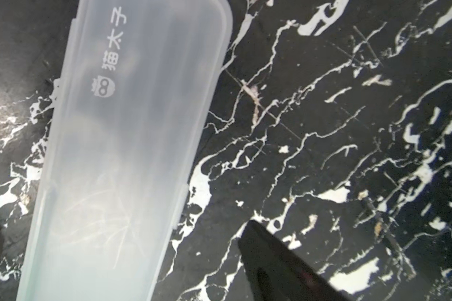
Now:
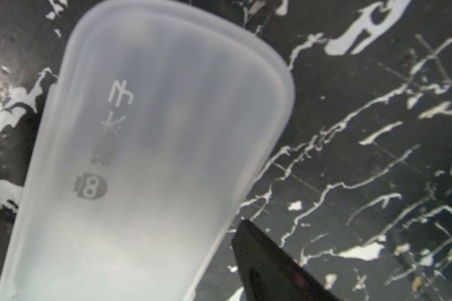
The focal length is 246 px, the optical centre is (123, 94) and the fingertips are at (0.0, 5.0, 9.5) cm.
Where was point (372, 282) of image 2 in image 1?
[344, 225]
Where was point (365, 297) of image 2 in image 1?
[340, 239]
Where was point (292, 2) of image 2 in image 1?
out of view
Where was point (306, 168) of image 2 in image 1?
[290, 118]
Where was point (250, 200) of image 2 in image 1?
[252, 141]
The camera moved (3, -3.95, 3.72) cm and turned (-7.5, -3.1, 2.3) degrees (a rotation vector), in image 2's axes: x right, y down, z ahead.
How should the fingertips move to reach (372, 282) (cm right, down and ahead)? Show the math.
Match in image 1: (344, 225)
Lens distortion: small
With the camera's turn undone = (344, 225) rotated by (7.5, 3.1, -2.3) degrees = (360, 183)
Disparity in y = 183 - 282 = -99 px
Pixels from centre = 183 - 94 = 89 px
Depth = (focal length * move down - pixels from centre * move ahead) / disparity = (246 * (-3.95) - 89 * 3.72) / (-99) = (-971.7 - 331.08) / (-99) = -1302.78 / (-99) = 13.2 cm
Right of the camera: about 13.5 cm
Down from the camera: about 9.5 cm
Offset = (right, down, depth) - fingertips = (13.5, 9.5, 13.2) - (0.0, 5.0, 9.5) = (13.5, 4.5, 3.7) cm
Between the fingers? no
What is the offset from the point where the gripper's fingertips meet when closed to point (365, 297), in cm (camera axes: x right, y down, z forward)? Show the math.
Match in image 1: (340, 239)
Lens distortion: small
With the camera's turn undone = (340, 239) rotated by (7.5, 3.1, -2.3) degrees = (355, 196)
Disparity in y = 196 - 297 = -101 px
Pixels from centre = 196 - 94 = 102 px
Depth = (focal length * move down - pixels from centre * move ahead) / disparity = (246 * (-3.95) - 102 * 3.72) / (-101) = (-971.7 - 379.44) / (-101) = -1351.14 / (-101) = 13.4 cm
Right of the camera: about 13.3 cm
Down from the camera: about 10.4 cm
Offset = (right, down, depth) - fingertips = (13.3, 10.4, 13.4) - (0.0, 5.0, 9.5) = (13.3, 5.4, 3.9) cm
Between the fingers? no
